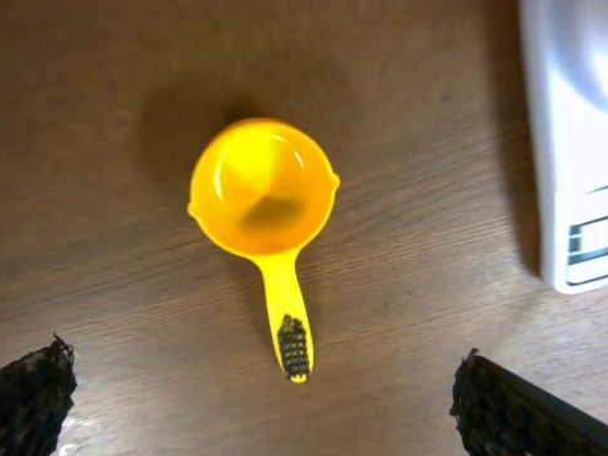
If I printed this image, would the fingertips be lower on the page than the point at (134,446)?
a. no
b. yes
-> a. no
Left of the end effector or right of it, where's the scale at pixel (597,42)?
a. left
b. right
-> b. right
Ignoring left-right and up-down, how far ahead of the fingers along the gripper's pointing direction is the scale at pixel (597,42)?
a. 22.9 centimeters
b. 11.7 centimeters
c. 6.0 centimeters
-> b. 11.7 centimeters
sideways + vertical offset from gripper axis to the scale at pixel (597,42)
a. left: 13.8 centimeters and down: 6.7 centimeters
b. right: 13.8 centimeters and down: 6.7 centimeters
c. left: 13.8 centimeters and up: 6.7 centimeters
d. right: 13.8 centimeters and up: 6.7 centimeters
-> d. right: 13.8 centimeters and up: 6.7 centimeters
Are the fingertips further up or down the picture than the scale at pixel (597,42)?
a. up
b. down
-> b. down
